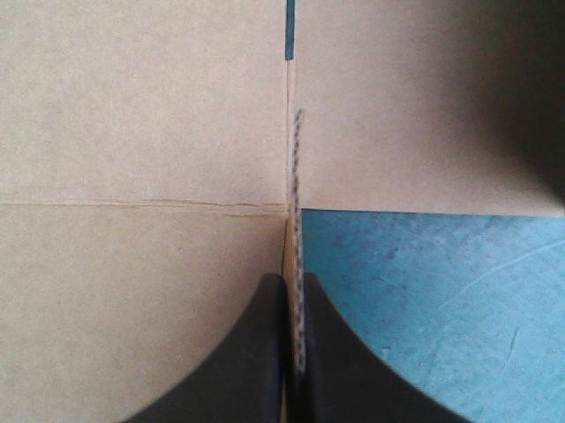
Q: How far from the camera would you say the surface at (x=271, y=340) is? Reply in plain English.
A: It's 8.5 cm away.
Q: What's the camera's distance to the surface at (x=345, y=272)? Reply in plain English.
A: I'd say 17.8 cm.
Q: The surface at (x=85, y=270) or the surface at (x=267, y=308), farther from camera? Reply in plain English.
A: The farther one is the surface at (x=85, y=270).
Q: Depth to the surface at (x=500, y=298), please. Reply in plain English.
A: Looks like 17.1 cm.
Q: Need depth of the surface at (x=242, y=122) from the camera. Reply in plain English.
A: Looks like 18.4 cm.
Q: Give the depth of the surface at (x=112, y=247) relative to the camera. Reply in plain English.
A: Looks like 18.7 cm.
